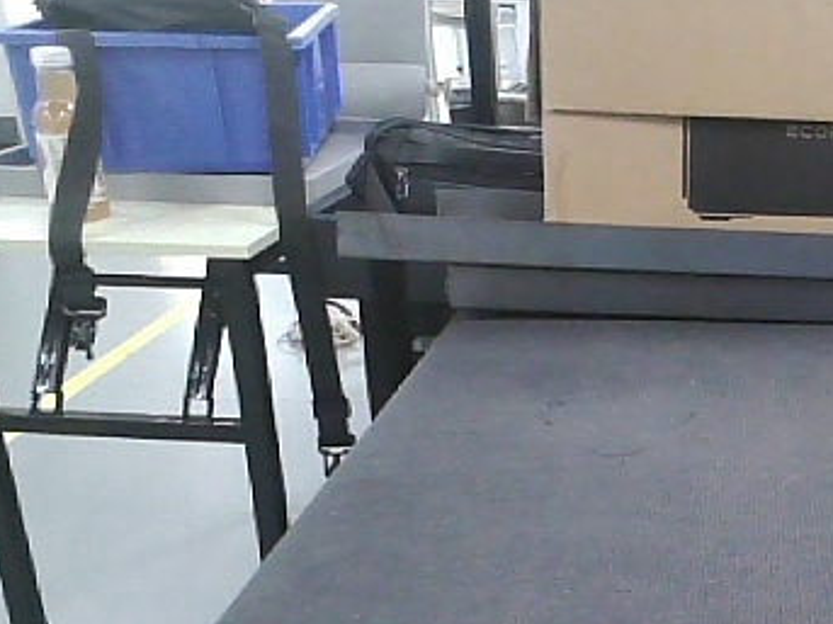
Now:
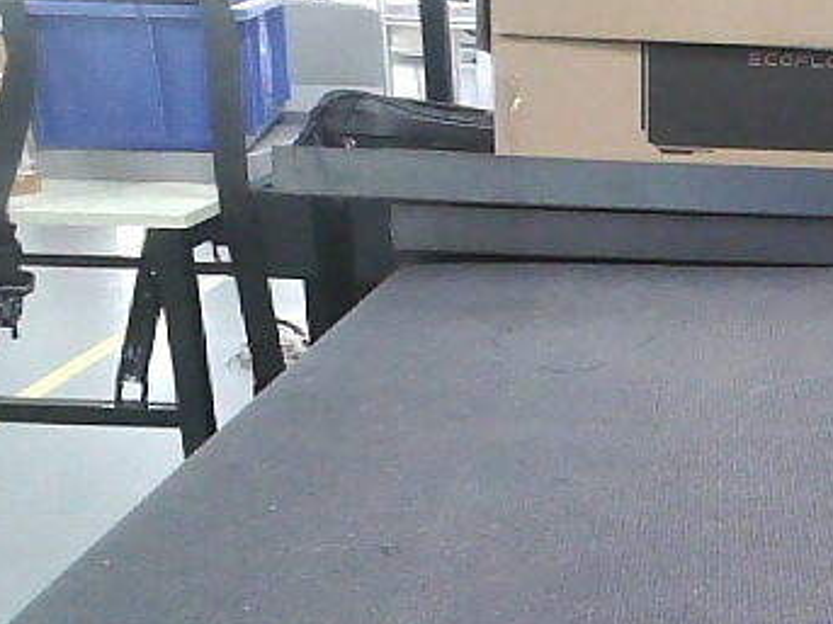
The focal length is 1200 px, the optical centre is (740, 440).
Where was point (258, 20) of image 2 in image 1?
[312, 45]
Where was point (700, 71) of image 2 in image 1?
[739, 143]
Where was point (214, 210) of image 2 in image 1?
[274, 237]
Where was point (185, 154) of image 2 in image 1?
[245, 176]
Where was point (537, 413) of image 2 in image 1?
[587, 505]
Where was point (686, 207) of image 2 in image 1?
[724, 270]
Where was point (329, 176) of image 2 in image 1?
[389, 242]
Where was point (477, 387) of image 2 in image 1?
[531, 473]
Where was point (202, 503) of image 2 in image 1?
[292, 610]
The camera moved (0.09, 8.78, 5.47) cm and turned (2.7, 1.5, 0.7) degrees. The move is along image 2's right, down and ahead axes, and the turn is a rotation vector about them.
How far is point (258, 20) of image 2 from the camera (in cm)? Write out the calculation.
Same point in image 1: (312, 45)
Lens distortion: small
With the camera's turn undone = (312, 45) rotated by (-2.7, -1.5, -0.7) degrees = (278, 109)
Parallax in y = 109 - 20 = 89 px
Pixels from centre = 109 - 440 = -331 px
Depth = (focal length * move down - pixels from centre * move ahead) / parallax = (1200 * 8.78 - (-331) * 5.47) / 89 = (10536 - (-1810.57)) / 89 = 12346.57 / 89 = 138.7 cm
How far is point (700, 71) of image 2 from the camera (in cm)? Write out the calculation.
Same point in image 1: (739, 143)
Lens distortion: small
With the camera's turn undone = (739, 143) rotated by (-2.7, -1.5, -0.7) degrees = (704, 202)
Parallax in y = 202 - 71 = 131 px
Pixels from centre = 202 - 440 = -238 px
Depth = (focal length * move down - pixels from centre * move ahead) / parallax = (1200 * 8.78 - (-238) * 5.47) / 131 = (10536 - (-1301.86)) / 131 = 11837.86 / 131 = 90.4 cm
